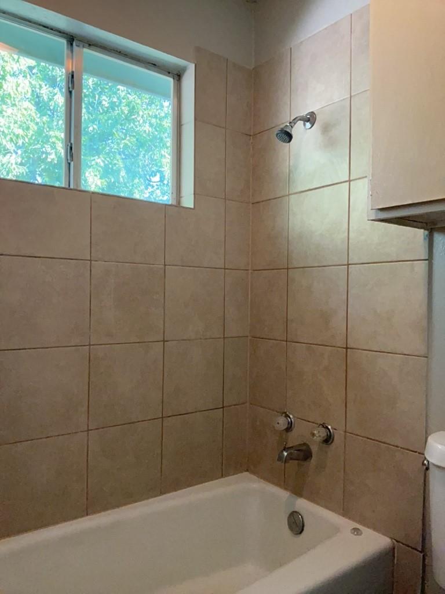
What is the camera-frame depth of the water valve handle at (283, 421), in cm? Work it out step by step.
Edge pixels: (284, 411), (284, 432)
True size across the view ~ 8.7 cm
Size in the image = 432 - 411 = 21 px
Focal length ~ 460 px
Depth = focal length * true size / size in the image = 460 * 8.7 / 21 = 190.6 cm
